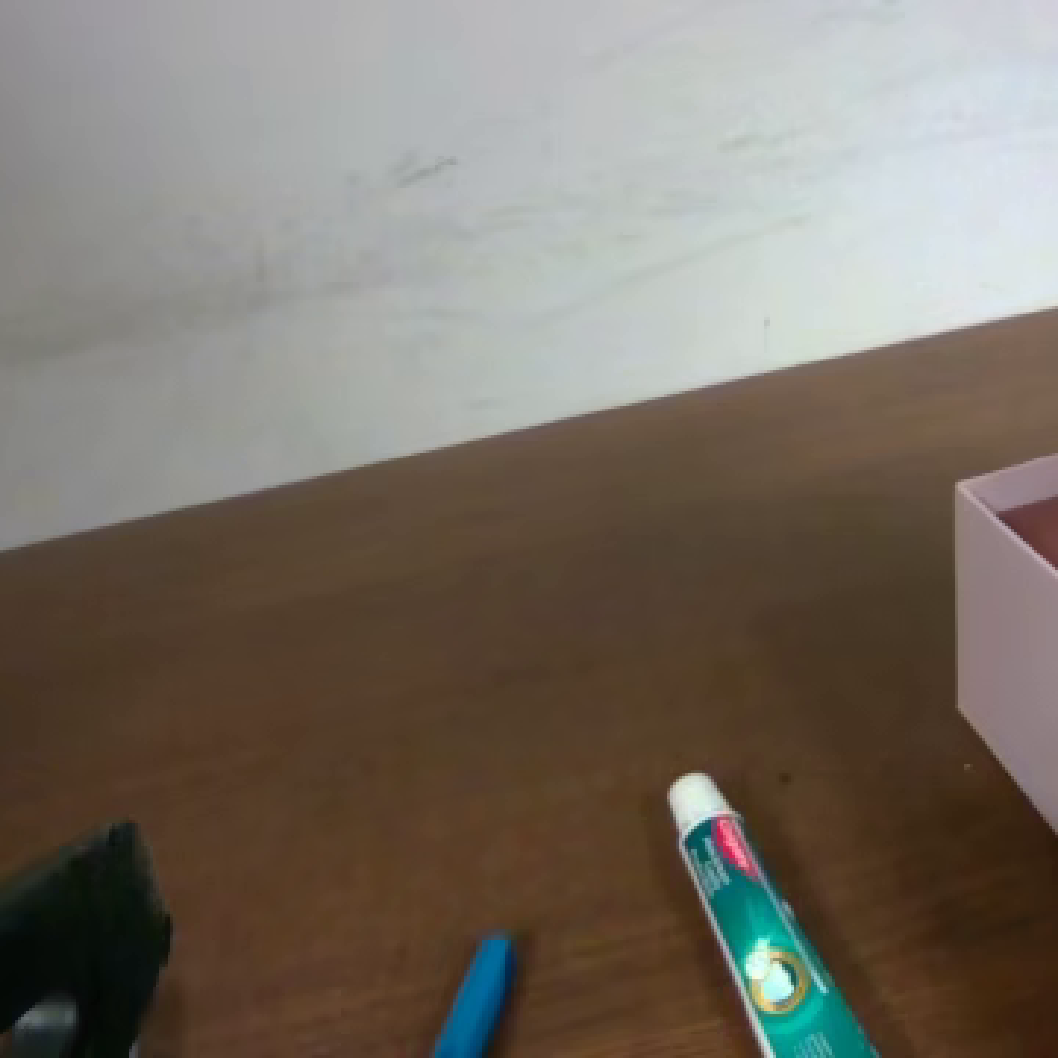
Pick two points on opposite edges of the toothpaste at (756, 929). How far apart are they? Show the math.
True span ~ 2.0 cm
Edges: (724, 948), (790, 910)
Span in pixels = sqrt((790 - 724)**2 + (948 - 910)**2) = 76 px
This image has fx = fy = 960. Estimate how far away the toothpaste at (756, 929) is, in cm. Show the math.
Depth = focal length * true span / span in pixels = 960 * 2.0 / 76 = 25.3 cm
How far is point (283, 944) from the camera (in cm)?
30.4
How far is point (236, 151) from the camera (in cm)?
51.1
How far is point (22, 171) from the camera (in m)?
0.502
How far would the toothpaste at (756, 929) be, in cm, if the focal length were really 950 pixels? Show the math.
Depth = focal length * true span / span in pixels = 950 * 2.0 / 76 = 25.0 cm
